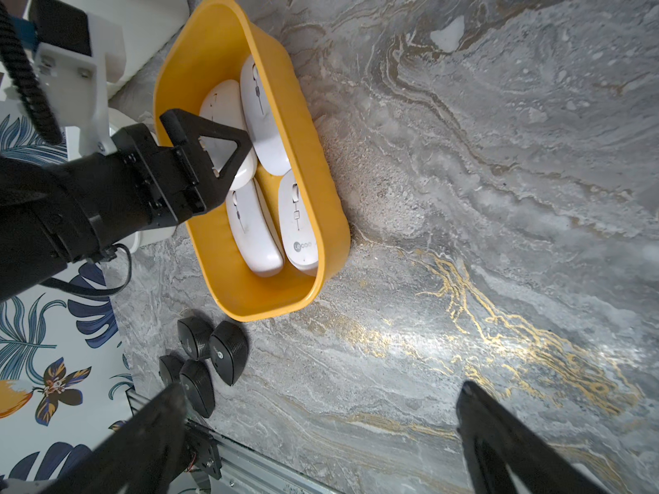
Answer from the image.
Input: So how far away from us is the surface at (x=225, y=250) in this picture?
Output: approximately 0.306 m
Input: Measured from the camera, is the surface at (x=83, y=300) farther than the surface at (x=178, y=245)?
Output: yes
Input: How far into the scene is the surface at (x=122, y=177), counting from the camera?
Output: approximately 0.188 m
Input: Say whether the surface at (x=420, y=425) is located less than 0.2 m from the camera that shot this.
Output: no
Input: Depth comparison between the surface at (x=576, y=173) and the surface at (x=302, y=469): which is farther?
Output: the surface at (x=302, y=469)
